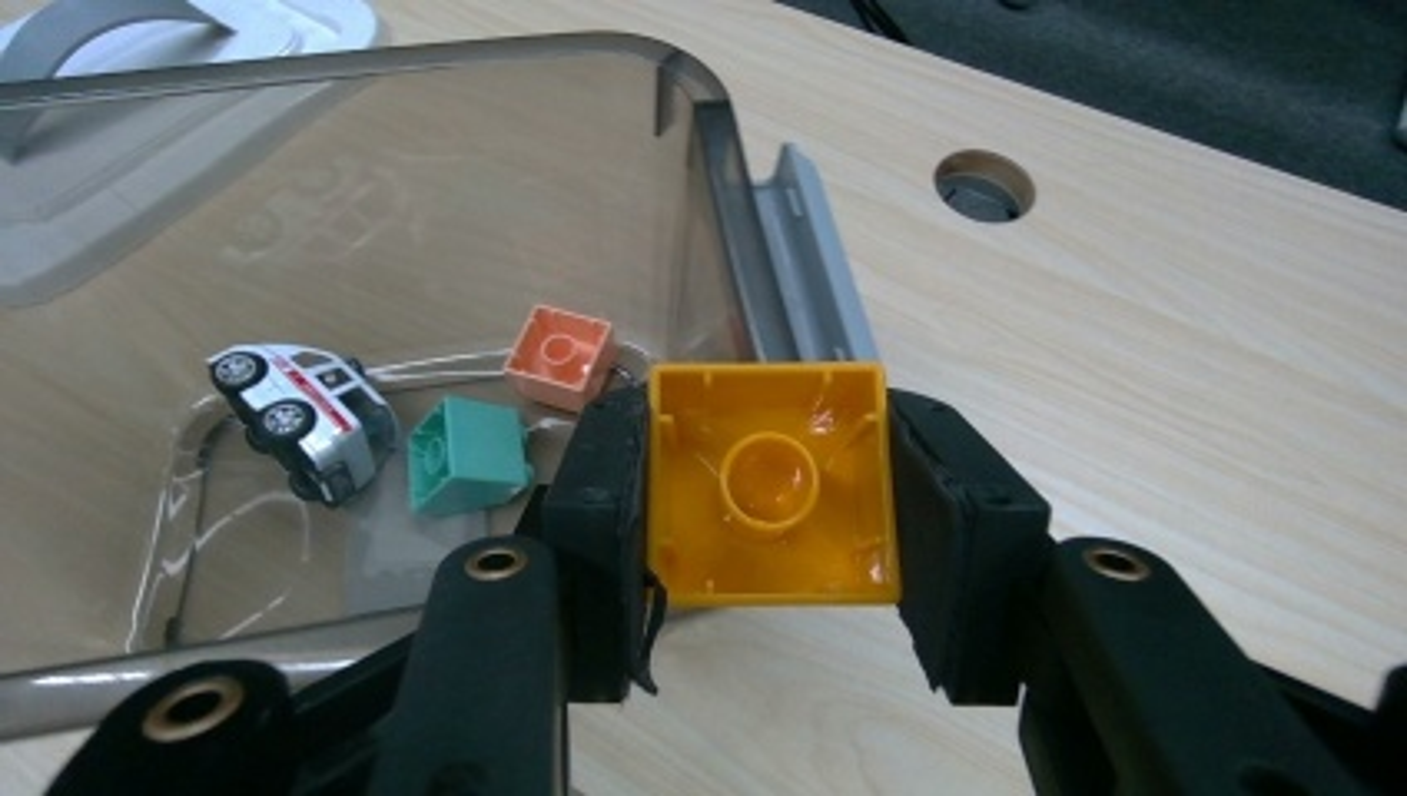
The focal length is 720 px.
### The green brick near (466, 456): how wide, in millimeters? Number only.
43

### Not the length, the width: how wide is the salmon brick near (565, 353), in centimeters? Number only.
3.6

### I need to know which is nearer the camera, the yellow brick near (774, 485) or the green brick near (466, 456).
yellow brick

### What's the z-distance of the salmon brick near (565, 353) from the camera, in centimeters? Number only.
27.9

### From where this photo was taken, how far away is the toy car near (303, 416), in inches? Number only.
9.3

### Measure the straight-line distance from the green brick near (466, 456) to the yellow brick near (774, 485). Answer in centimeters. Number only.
17.5

